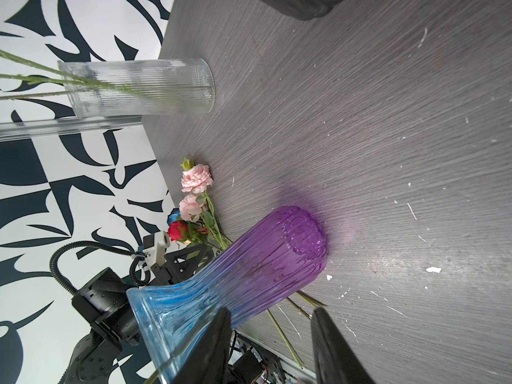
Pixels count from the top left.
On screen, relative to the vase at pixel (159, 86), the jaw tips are lower.
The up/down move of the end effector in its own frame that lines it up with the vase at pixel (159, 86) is 0.072 m up.
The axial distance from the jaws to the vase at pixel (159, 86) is 0.320 m.
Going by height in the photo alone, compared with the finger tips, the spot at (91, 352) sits lower.
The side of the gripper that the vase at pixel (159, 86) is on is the left.
